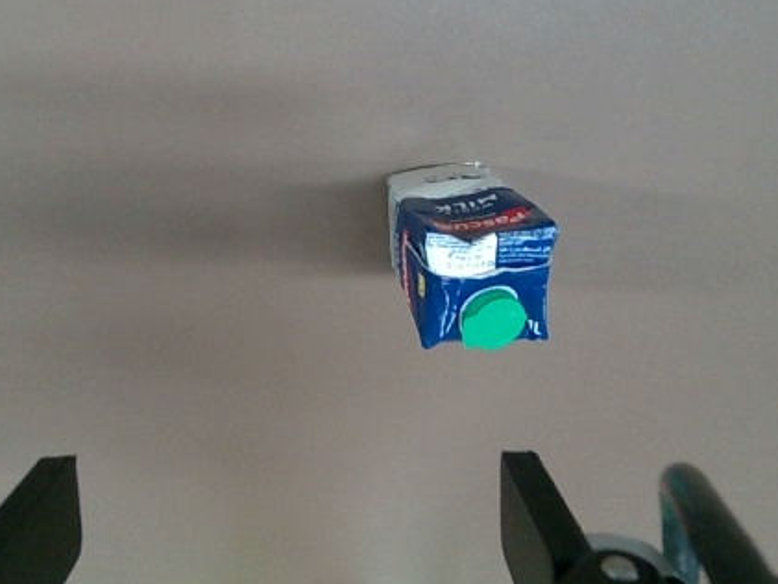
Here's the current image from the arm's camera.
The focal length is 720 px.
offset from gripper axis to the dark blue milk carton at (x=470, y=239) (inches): right: 3 / up: 1
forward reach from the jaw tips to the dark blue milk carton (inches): 8
